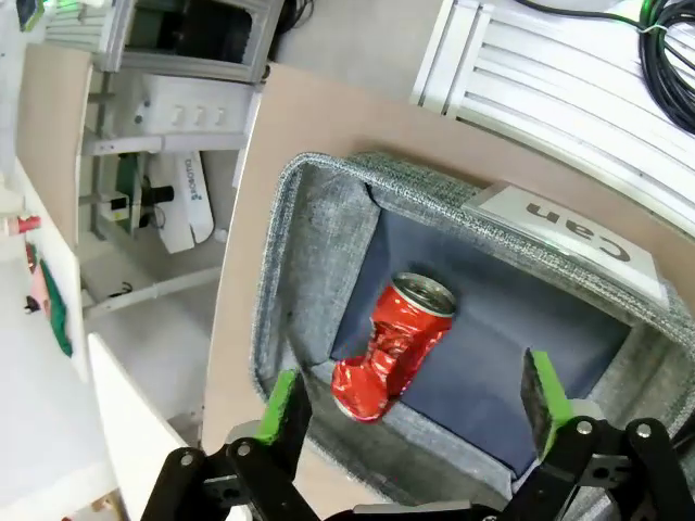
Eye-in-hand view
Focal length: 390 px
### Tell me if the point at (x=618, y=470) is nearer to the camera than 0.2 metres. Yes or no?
yes

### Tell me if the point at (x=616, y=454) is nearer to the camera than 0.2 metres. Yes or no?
yes

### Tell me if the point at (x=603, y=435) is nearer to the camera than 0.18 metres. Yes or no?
yes

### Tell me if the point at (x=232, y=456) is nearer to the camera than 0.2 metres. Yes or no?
yes

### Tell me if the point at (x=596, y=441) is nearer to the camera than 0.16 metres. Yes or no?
yes

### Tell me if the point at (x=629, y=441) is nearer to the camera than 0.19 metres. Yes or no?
yes

